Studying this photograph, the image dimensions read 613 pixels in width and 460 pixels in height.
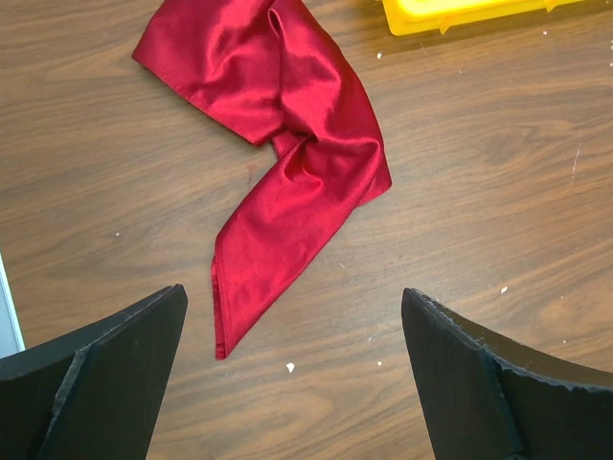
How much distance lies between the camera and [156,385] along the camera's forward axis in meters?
0.120

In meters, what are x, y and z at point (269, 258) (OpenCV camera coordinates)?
(-0.039, 0.023, 0.340)

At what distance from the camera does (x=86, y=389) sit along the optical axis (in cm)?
8.2

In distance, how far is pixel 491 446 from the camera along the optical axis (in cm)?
7.6

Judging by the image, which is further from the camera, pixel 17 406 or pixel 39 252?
pixel 39 252

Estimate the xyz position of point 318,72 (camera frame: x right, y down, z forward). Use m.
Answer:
(0.005, -0.135, 0.312)

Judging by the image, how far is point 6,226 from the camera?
0.331 m

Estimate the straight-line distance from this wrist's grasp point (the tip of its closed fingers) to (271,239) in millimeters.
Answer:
193

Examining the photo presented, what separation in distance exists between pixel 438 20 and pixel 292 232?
0.242m

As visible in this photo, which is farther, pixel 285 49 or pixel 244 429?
pixel 244 429

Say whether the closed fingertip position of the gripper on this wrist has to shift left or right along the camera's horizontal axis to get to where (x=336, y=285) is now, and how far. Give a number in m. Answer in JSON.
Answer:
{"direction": "right", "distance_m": 0.032}

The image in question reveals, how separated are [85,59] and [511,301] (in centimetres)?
48.3

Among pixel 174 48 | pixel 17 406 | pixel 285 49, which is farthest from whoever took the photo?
pixel 174 48

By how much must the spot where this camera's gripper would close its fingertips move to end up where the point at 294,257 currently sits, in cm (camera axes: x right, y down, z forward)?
(-0.8, -0.2, 19.4)

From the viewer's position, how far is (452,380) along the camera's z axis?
0.096 meters

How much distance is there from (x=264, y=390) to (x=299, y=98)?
0.883 feet

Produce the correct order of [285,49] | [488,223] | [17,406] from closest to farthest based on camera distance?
[17,406] → [285,49] → [488,223]

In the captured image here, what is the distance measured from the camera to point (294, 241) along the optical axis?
13.37 inches

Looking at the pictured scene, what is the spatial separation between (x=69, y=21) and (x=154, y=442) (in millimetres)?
398

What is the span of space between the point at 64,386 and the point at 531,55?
1.601 feet

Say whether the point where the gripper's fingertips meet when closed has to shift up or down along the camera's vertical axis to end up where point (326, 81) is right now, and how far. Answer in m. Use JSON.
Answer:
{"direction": "up", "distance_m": 0.152}

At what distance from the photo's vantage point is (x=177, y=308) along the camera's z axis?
0.138m

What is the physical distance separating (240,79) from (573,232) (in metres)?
0.378

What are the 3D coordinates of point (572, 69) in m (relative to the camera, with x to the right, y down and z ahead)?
(0.285, -0.180, 0.405)

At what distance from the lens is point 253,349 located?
354 millimetres

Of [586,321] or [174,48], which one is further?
[586,321]

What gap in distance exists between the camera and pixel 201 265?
1.150 ft
